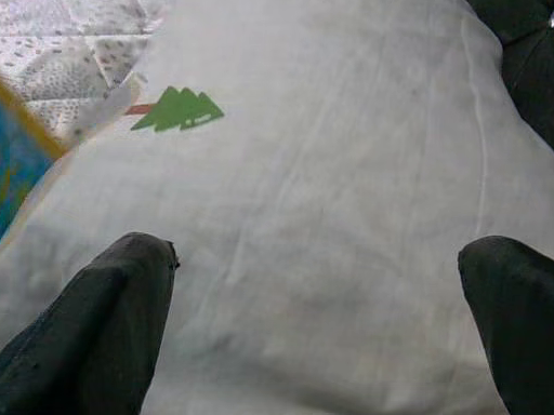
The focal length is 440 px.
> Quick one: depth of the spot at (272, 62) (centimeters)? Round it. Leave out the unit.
26
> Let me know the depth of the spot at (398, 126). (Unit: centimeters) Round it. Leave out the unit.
24
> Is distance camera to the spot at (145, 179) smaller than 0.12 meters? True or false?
false
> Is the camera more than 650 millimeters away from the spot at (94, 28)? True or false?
false
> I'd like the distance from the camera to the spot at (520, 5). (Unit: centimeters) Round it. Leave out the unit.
46
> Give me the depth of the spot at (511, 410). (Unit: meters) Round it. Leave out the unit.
0.08
